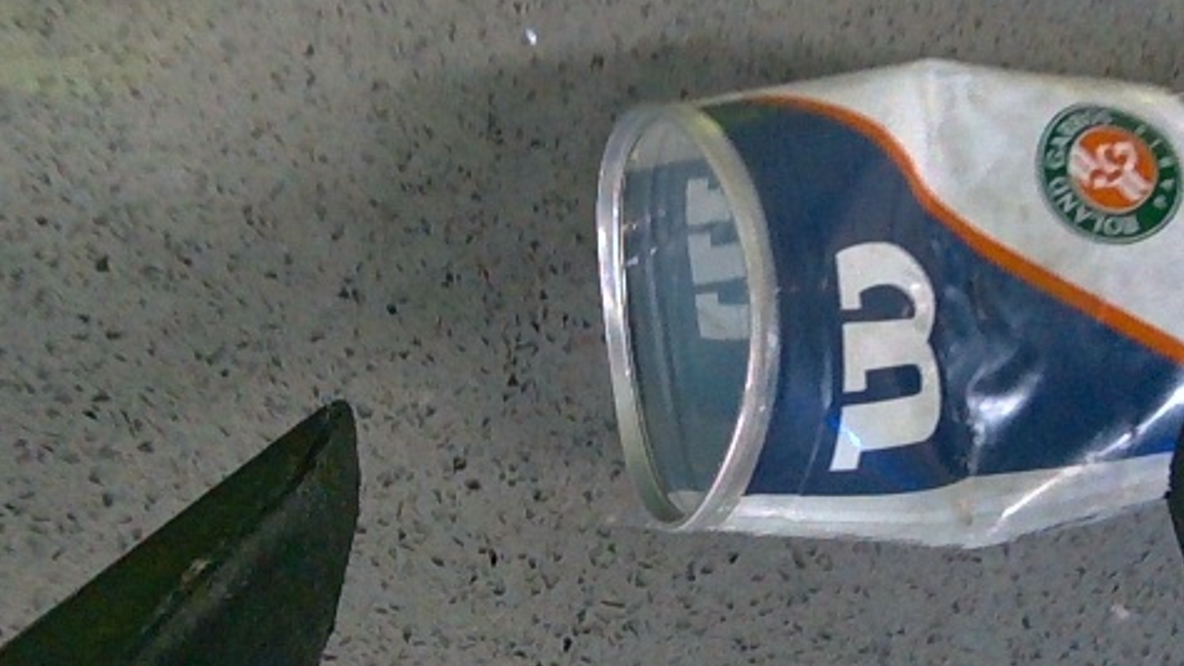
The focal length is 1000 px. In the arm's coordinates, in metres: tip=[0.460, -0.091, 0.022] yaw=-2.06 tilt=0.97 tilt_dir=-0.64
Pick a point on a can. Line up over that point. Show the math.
Can: at (928, 300)
Spot straight below the gripper: (574, 566)
Gap right in the image ~ 0.048 m
Gap up in the image ~ 0.039 m
Image right, in the arm's axes = (cos(yaw), sin(yaw)) = (cos(-2.06), sin(-2.06)) = (-0.470, -0.883)
Image up, in the arm's axes = (-sin(yaw), cos(yaw)) = (0.883, -0.470)
Move = gap right * image right + gap up * image up = 0.048 * (-0.470, -0.883) + 0.039 * (0.883, -0.470) = (0.012, -0.061) m
Target = tip + move = (0.460, -0.091) + (0.012, -0.061) = (0.472, -0.152) m
Distance to move = sqrt(0.012**2 + (-0.061)**2) = 0.062 m
Lined up already (within 0.02 m)? 0.062 >= 0.02, so no
